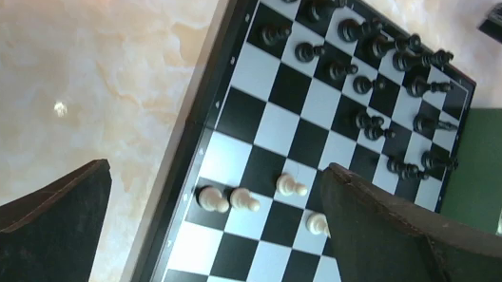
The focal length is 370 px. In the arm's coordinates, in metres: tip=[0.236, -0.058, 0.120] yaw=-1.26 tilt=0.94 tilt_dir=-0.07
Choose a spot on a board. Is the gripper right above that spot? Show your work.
Board: at (241, 276)
Where the gripper would land: (143, 150)
Error right in the image: about 0.068 m
Error up in the image: about -0.093 m
Image right, in the arm's axes = (cos(yaw), sin(yaw)) = (cos(-1.26), sin(-1.26)) = (0.306, -0.952)
Image up, in the arm's axes = (-sin(yaw), cos(yaw)) = (0.952, 0.306)
Move = error right * image right + error up * image up = 0.068 * (0.306, -0.952) + (-0.093) * (0.952, 0.306) = (-0.068, -0.093) m
Target = tip + move = (0.236, -0.058) + (-0.068, -0.093) = (0.168, -0.151) m
Distance to move = sqrt((-0.068)^2 + (-0.093)^2) = 0.115 m
Lined up (within 0.02 m)? 0.115 >= 0.02, so no
